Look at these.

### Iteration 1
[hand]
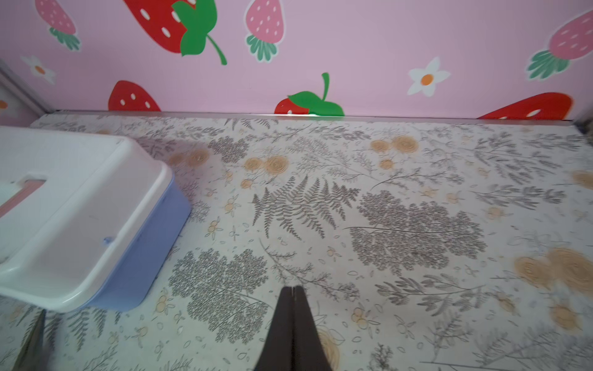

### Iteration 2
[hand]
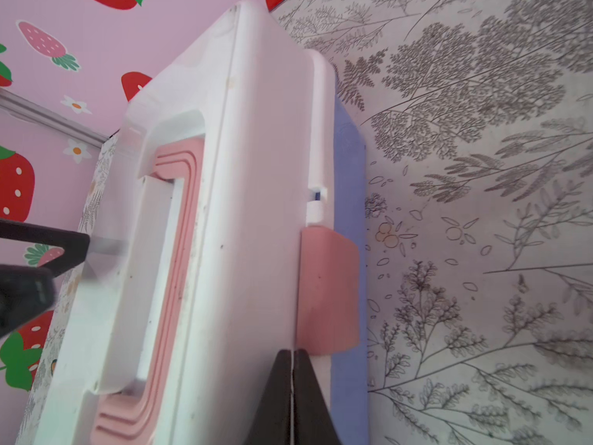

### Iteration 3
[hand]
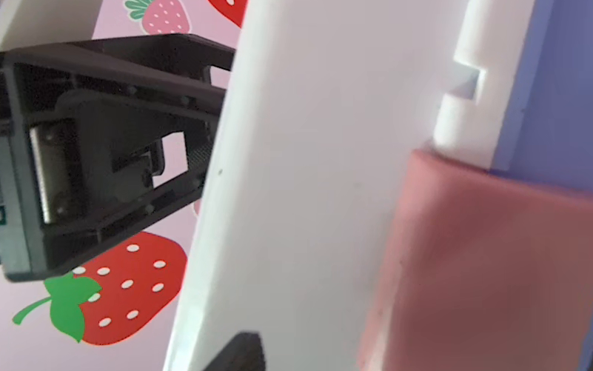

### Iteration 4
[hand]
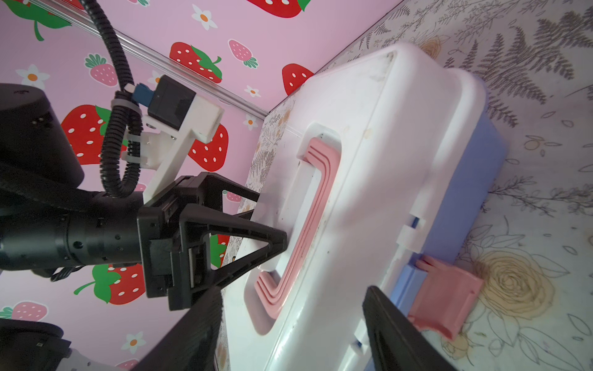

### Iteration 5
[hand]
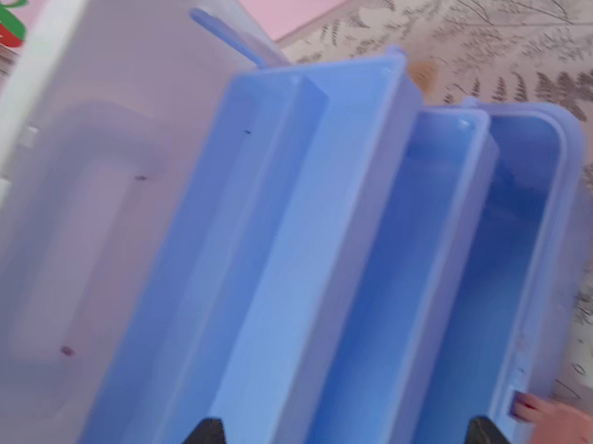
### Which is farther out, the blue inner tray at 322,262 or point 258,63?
Point 258,63.

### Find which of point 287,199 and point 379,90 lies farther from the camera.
Point 287,199.

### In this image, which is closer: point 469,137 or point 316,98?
Point 469,137.

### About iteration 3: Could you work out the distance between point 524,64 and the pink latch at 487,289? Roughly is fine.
0.04 metres.

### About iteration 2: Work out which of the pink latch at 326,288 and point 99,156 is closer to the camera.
The pink latch at 326,288.

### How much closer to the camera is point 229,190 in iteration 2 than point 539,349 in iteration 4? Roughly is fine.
0.03 metres.

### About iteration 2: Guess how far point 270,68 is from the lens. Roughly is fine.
0.12 metres.

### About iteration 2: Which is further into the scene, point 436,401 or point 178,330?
Point 436,401.

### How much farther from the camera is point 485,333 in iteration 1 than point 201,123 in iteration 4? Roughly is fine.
0.05 metres.

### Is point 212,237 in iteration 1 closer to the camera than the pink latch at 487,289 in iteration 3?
No.

